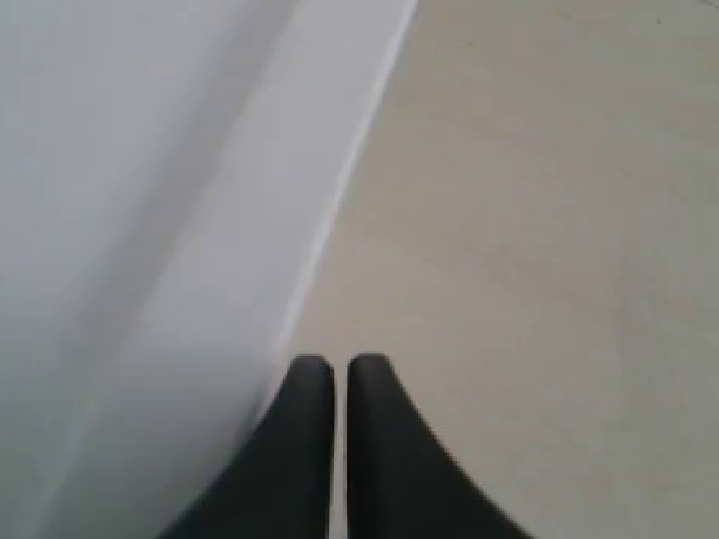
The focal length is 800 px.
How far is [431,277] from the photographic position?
391mm

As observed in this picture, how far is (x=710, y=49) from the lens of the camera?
51.2 cm

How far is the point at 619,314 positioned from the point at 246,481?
0.357 metres

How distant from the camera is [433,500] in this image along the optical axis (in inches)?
3.19

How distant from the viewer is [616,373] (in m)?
0.395

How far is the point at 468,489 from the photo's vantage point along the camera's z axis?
8.2 centimetres

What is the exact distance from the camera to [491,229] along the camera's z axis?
41.2 centimetres

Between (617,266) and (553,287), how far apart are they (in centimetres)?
4.2

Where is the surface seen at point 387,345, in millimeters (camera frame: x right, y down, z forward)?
(13, 35, 370)

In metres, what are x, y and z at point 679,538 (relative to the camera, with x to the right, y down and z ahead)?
(0.141, 0.118, 0.369)

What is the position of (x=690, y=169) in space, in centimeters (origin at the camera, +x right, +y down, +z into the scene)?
(19.2, -5.9, 46.4)

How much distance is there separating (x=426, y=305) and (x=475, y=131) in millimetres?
111

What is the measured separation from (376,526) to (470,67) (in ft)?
1.333

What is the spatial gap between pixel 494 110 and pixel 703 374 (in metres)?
0.174

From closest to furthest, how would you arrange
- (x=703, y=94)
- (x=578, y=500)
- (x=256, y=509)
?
(x=256, y=509) → (x=578, y=500) → (x=703, y=94)

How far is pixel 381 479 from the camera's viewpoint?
0.278 feet

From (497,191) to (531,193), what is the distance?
2.0 cm

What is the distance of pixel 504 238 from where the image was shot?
41.1cm

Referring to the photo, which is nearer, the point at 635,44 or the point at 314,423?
the point at 314,423

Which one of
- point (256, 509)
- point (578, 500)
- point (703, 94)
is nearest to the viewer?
point (256, 509)

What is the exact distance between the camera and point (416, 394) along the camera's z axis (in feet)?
1.195

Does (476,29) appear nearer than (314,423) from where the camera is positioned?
No

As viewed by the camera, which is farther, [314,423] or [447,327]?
[447,327]
